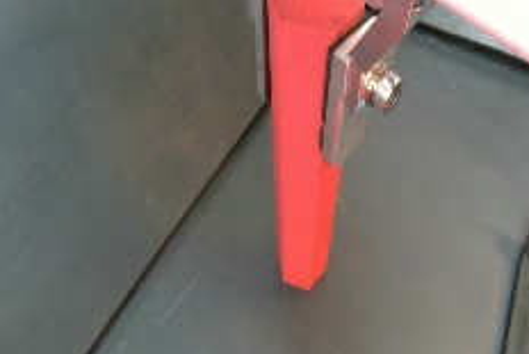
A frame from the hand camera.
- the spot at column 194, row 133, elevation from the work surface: 0.03m
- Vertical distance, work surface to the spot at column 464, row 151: 0.00m
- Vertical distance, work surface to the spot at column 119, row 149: 0.05m
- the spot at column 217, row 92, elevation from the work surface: 0.03m
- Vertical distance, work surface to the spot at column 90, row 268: 0.03m
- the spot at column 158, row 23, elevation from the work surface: 0.07m
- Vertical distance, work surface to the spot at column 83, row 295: 0.02m
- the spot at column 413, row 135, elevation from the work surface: 0.00m
